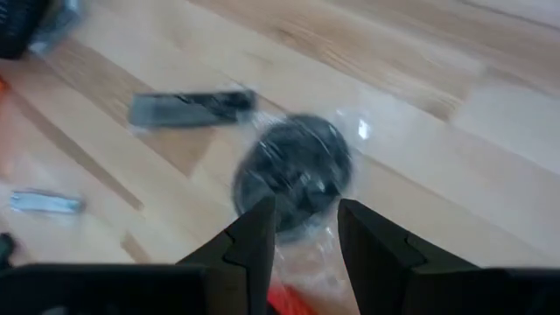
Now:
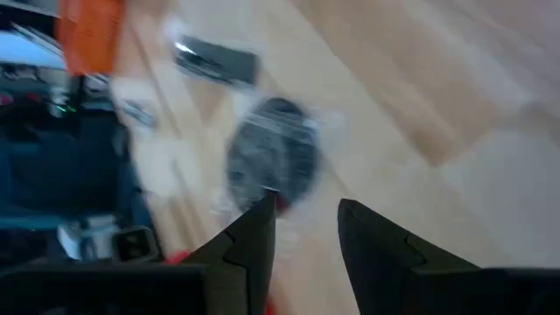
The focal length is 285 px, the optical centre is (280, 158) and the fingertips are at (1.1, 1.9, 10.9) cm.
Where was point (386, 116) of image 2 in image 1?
[399, 101]
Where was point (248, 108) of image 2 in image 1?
[251, 138]
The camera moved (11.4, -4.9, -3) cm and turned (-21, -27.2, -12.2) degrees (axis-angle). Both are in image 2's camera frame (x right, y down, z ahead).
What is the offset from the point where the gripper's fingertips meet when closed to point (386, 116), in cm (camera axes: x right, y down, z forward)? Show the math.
In image 1: (399, 101)
Lens distortion: small
With the camera's turn undone = (399, 101) rotated by (21, 27.2, 12.2) degrees = (707, -18)
Disparity in x = 707 - 386 = 321 px
Pixels from centre = 707 - 280 = 427 px
Depth = (focal length * move right - pixels from centre * move ahead) / disparity = (285 * 11.4 - 427 * (-3)) / 321 = (3249 - (-1281)) / 321 = 4530 / 321 = 14.1 cm
Right of the camera = (x - centre x) * depth / focal length = (386 - 280) * 14.1 / 285 = 5.2 cm
Down from the camera = (y - centre y) * depth / focal length = (116 - 158) * 14.1 / 285 = -2.1 cm
From the fingertips = (right, down, depth) - fingertips = (5.2, -2.1, 14.1) - (1.1, 1.9, 10.9) = (4.1, -4.0, 3.2) cm
Would closing now pinch that exact spot? no
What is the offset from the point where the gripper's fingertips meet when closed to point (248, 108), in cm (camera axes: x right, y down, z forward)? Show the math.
In image 1: (251, 138)
Lens distortion: small
With the camera's turn undone = (251, 138) rotated by (21, 27.2, 12.2) degrees = (416, 27)
Disparity in x = 416 - 248 = 168 px
Pixels from centre = 416 - 280 = 136 px
Depth = (focal length * move right - pixels from centre * move ahead) / disparity = (285 * 11.4 - 136 * (-3)) / 168 = (3249 - (-408)) / 168 = 3657 / 168 = 21.8 cm
Right of the camera = (x - centre x) * depth / focal length = (248 - 280) * 21.8 / 285 = -2.4 cm
Down from the camera = (y - centre y) * depth / focal length = (108 - 158) * 21.8 / 285 = -3.8 cm
From the fingertips = (right, down, depth) - fingertips = (-2.4, -3.8, 21.8) - (1.1, 1.9, 10.9) = (-3.5, -5.7, 10.9) cm
Would closing now pinch that exact spot? no
